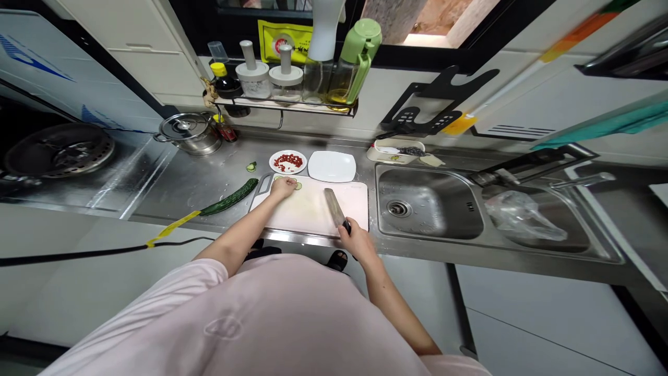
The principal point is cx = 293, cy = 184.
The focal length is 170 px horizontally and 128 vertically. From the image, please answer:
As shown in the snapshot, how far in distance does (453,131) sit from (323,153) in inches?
16.21

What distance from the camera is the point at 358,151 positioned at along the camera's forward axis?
0.693 metres

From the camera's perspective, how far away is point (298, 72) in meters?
0.371

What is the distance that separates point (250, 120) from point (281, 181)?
0.359 m

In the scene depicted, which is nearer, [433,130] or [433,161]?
[433,130]

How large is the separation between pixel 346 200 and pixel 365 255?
0.841 feet

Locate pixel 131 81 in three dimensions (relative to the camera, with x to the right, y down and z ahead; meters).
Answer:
(-0.484, -0.408, 0.495)

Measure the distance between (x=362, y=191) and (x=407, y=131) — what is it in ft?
0.928

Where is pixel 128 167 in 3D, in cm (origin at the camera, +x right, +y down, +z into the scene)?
(-65.8, -9.4, 66.1)

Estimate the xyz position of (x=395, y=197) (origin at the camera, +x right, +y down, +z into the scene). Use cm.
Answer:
(50.2, 8.0, 81.2)

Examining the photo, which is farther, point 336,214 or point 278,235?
point 278,235

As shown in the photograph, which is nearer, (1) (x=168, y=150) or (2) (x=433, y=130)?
(2) (x=433, y=130)

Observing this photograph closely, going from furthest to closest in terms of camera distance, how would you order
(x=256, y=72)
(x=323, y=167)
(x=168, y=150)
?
1. (x=168, y=150)
2. (x=323, y=167)
3. (x=256, y=72)

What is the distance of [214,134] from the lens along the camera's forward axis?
644 millimetres

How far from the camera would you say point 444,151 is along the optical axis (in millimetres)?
678

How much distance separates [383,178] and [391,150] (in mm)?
253

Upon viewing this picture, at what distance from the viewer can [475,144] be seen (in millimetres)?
620

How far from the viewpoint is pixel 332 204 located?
1.674 feet

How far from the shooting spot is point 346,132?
25.86 inches

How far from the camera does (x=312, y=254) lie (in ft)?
4.043

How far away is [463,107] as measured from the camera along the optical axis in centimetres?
47.4

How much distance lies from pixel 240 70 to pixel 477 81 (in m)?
0.544

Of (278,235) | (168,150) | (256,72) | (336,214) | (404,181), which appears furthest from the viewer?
(404,181)
